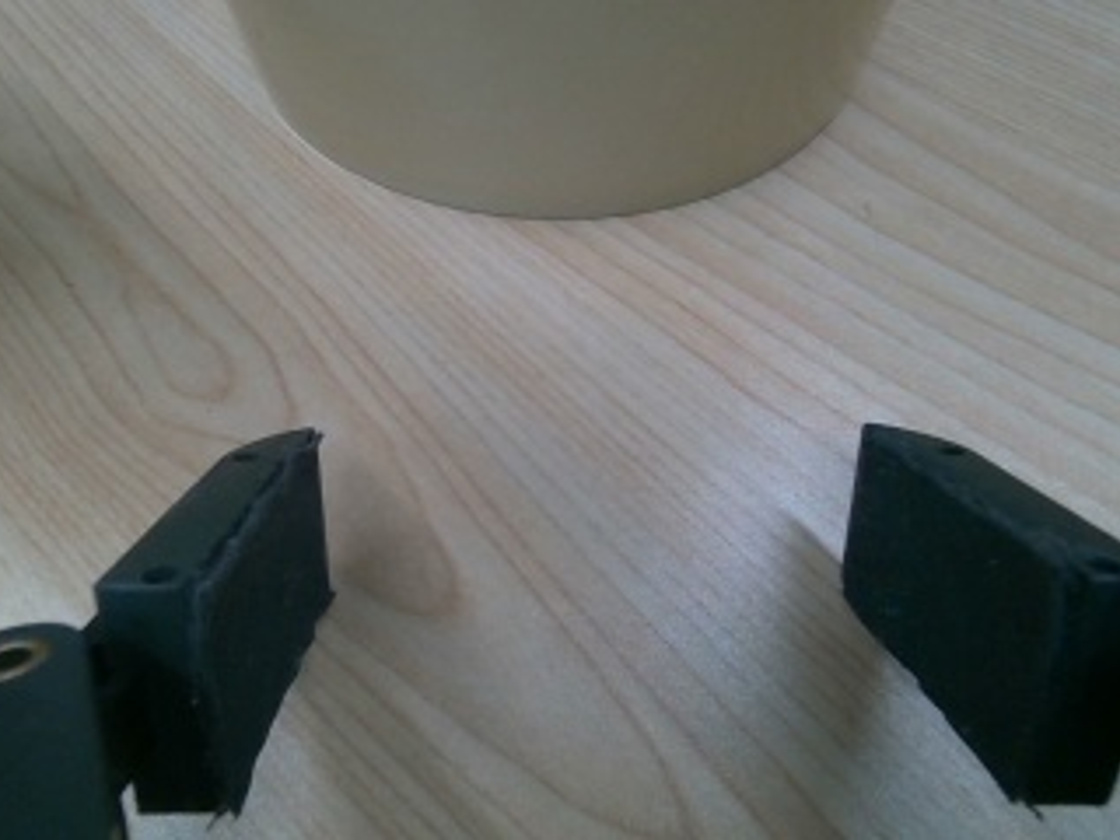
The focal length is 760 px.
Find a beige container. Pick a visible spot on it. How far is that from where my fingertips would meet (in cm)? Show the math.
Where the fingertips would meet: at (580, 464), depth ≈ 11.2 cm
Beige container: at (568, 110), depth ≈ 11.8 cm
Ahead = object depth - fingertip depth = 11.8 - 11.2 = 0.6 cm
Right of the fingertips ≈ -0.1 cm
Down from the fingertips ≈ -5.5 cm
Distance = sqrt(ahead^2 + right^2 + down^2) = sqrt(0.6^2 + (-0.1)^2 + (-5.5)^2) = 5.5 cm
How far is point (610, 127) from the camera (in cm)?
12.2
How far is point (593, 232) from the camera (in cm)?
13.6
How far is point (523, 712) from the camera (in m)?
0.096
